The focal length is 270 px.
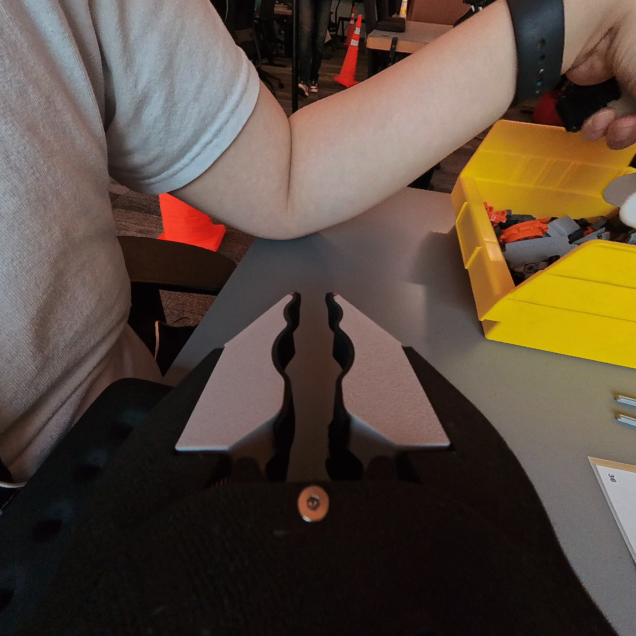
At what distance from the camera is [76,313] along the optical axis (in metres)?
0.146

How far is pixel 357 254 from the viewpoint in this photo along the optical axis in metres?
0.282

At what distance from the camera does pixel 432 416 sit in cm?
7.1

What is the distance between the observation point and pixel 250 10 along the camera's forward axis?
2353 millimetres

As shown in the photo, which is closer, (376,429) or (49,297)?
(376,429)

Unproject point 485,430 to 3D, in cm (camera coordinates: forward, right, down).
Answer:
(6.7, 4.2, 2.8)

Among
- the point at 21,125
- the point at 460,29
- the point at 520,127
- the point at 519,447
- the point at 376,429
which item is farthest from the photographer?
the point at 520,127

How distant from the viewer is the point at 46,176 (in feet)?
0.400

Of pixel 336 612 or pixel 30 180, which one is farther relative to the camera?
pixel 30 180

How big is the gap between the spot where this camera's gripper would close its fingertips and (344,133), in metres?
0.147

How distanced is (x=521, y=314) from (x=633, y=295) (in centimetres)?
5.2

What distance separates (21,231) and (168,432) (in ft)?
0.406

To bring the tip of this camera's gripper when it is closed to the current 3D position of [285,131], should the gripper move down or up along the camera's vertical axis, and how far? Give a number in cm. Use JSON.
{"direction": "up", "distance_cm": 14.1}

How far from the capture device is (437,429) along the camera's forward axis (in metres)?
0.068

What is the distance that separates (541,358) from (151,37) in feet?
1.086

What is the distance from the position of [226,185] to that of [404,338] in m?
0.189

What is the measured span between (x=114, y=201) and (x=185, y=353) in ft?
6.354

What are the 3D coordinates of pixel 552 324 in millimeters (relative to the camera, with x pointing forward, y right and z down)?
(185, 163, 5)

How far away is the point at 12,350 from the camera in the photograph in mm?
120

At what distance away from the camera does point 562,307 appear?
0.559ft

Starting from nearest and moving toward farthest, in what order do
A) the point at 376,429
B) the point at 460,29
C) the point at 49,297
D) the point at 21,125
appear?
the point at 376,429 → the point at 21,125 → the point at 49,297 → the point at 460,29

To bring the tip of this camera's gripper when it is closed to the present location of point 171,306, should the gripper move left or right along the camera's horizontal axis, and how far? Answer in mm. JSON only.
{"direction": "left", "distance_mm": 627}

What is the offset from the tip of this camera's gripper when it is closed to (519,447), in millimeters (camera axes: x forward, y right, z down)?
(12, 127, 93)

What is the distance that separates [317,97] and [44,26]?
422.0cm

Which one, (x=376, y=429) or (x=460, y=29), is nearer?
(x=376, y=429)

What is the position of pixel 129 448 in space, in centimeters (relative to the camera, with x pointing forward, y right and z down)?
(6.4, -4.5, 3.1)

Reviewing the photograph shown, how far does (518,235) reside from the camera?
26.1cm
